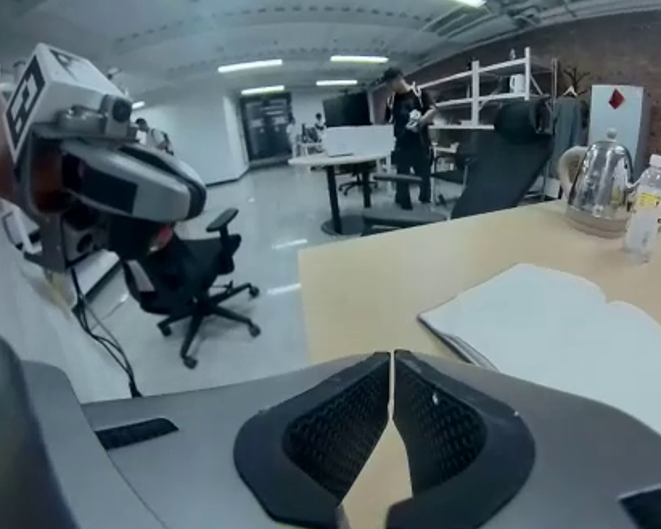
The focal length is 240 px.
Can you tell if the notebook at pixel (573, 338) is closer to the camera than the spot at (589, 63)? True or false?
True.

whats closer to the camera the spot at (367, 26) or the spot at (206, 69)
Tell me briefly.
The spot at (367, 26) is closer.

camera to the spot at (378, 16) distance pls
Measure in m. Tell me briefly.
The depth is 2.60 metres.

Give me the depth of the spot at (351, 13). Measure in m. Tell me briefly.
It's 2.57 metres away.

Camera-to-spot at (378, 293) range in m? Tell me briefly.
The spot at (378, 293) sits about 0.33 metres away.

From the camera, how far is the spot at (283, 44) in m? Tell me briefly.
I'd say 3.55 metres.

